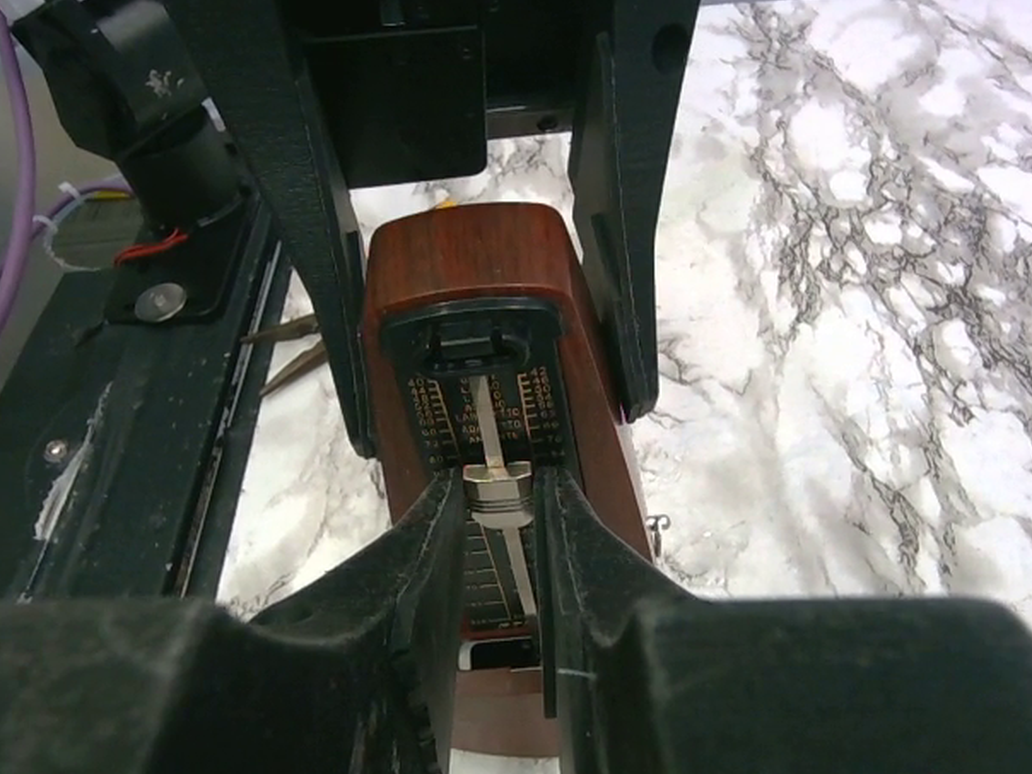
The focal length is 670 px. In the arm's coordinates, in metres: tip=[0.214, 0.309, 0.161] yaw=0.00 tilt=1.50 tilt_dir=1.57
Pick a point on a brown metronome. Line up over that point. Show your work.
Brown metronome: at (484, 351)
Going straight down, the gripper lands at: (510, 485)
Gap right in the picture ≈ -0.002 m
Gap up in the picture ≈ 0.005 m
Picture right, in the arm's axes = (cos(yaw), sin(yaw)) = (cos(0.00), sin(0.00)) = (1.000, 0.000)
Picture up, in the arm's axes = (-sin(yaw), cos(yaw)) = (0.000, 1.000)
Move = gap right * picture right + gap up * picture up = -0.002 * (1.000, 0.000) + 0.005 * (0.000, 1.000) = (-0.002, 0.005) m
New position = tip + move = (0.214, 0.309) + (-0.002, 0.005) = (0.212, 0.314) m
Length of the move = sqrt((-0.002)^2 + 0.005^2) = 0.005 m
Lined up before moving (within 0.02 m)? 0.005 < 0.02, so yes
